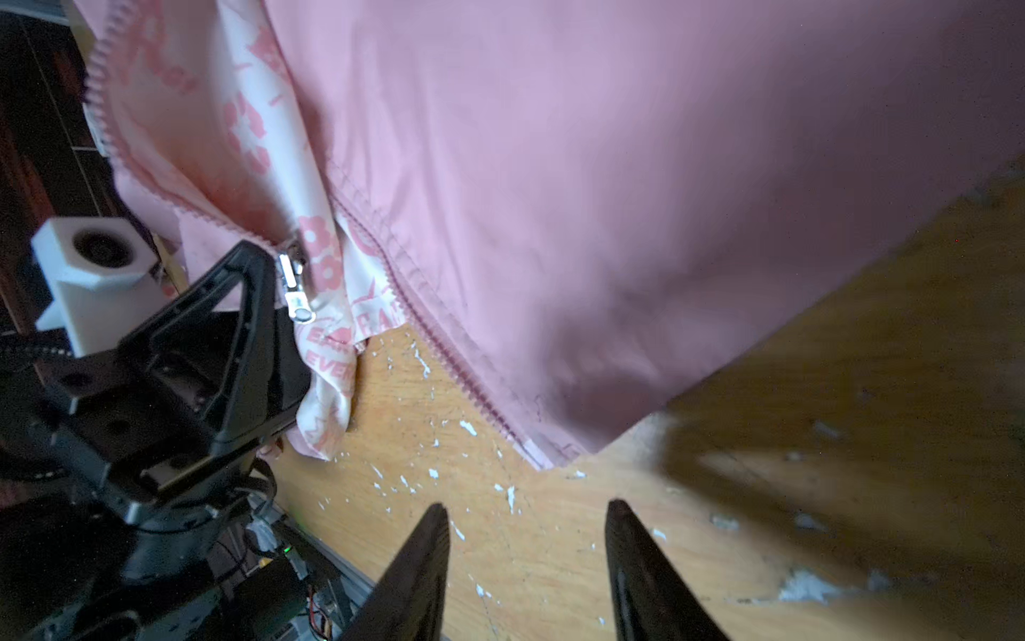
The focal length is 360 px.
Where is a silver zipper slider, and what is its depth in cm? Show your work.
Location: (290, 259)
Endpoints: (288, 247), (303, 324)
Apparent span = √((303 - 288)² + (324 - 247)²) = 78 px
Real span ≈ 3.2 cm
Depth = focal length × real span / apparent span = 360 × 3.2 / 78 = 14.8 cm
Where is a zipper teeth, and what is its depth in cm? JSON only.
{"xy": [454, 366], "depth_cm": 12.7}
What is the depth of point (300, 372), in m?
0.185
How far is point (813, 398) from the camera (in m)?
0.074
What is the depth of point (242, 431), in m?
0.160
